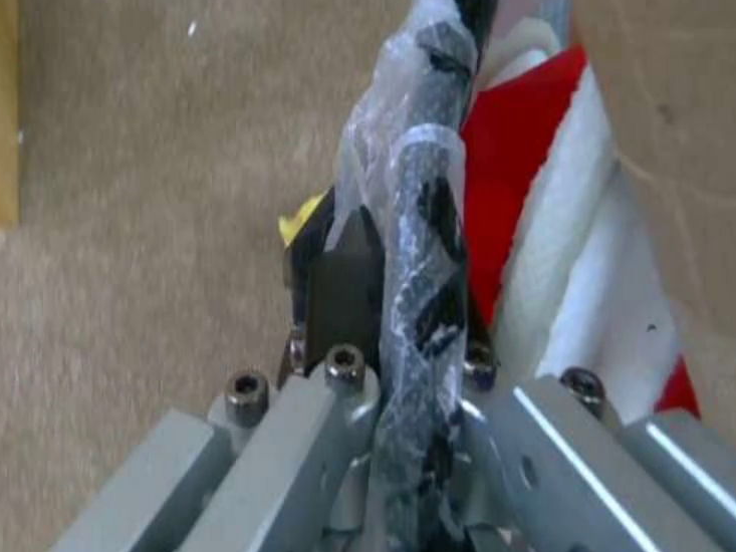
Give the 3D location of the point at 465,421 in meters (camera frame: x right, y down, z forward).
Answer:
(0.020, 0.023, 0.105)

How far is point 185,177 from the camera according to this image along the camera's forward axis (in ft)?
1.452

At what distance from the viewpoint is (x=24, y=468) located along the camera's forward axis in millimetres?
345

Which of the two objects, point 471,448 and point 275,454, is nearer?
point 275,454

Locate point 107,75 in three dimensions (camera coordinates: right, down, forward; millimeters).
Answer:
(-250, -144, 443)

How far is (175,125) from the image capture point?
452 mm

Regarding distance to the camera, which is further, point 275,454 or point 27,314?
point 27,314

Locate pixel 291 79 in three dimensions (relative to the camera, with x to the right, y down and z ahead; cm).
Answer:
(-8.1, -15.6, 50.8)

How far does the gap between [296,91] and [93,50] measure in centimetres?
20.0

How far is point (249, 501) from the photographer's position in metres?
0.070

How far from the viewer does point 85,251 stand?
39.7cm

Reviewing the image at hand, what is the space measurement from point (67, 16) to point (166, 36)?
0.093 metres

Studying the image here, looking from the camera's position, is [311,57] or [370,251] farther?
[311,57]

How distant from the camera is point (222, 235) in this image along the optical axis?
0.440 metres

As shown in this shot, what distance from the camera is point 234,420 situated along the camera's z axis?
0.312 feet

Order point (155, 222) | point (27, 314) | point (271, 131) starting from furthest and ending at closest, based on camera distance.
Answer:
point (271, 131)
point (155, 222)
point (27, 314)

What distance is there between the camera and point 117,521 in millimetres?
68

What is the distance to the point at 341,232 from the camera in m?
0.138

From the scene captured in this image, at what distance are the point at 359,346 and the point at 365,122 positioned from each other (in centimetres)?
5.5

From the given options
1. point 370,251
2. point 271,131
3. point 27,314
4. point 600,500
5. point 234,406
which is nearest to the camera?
point 600,500

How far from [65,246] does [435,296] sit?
15.43 inches

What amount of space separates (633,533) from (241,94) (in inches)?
18.71
